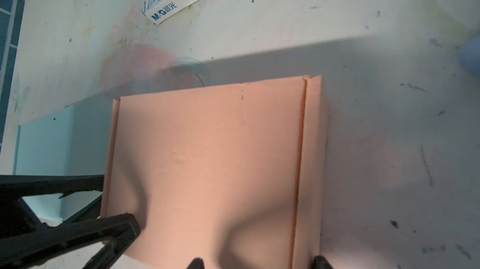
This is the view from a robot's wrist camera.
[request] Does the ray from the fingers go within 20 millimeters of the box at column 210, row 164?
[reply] no
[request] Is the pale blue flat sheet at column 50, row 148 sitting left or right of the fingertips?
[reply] left
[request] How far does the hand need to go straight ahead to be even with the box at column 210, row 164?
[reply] 34 millimeters
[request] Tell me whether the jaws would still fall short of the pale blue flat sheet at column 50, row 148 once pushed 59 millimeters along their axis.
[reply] yes
